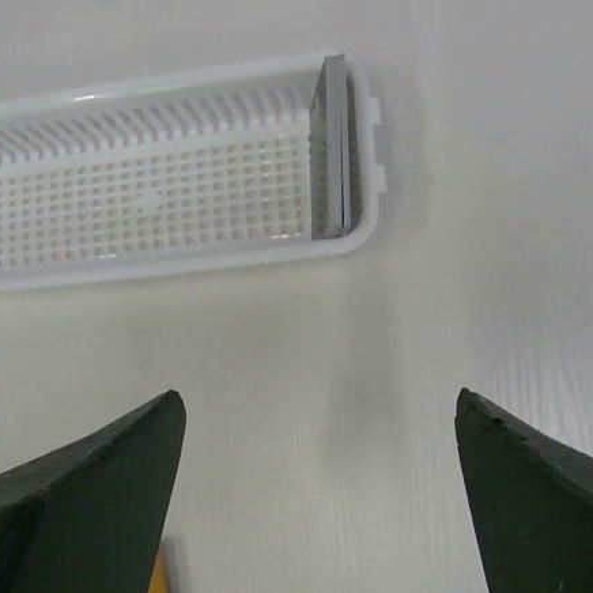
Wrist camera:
> Tell me the sideways distance I'd have to cover to line up with the long white slotted tray near (174, 173).
For the long white slotted tray near (174, 173): 3.5 in left.
> How far to go forward till I'm level with the long white slotted tray near (174, 173)?
Still 7.6 in.
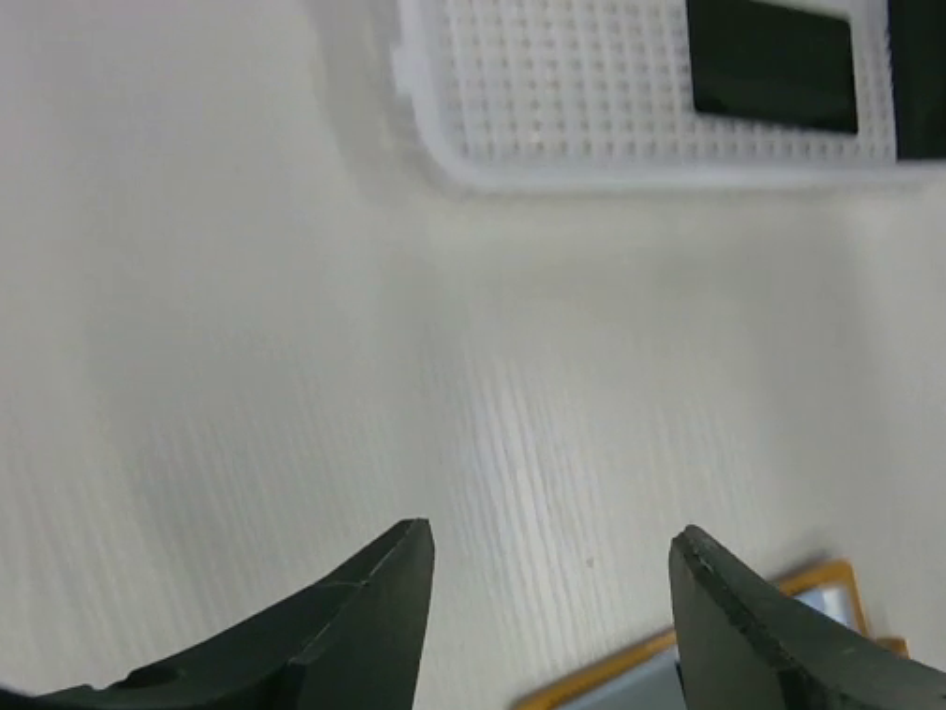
> How far to go forward till I'm level with the white slotted tray near (538, 94)?
Still 7.4 in.
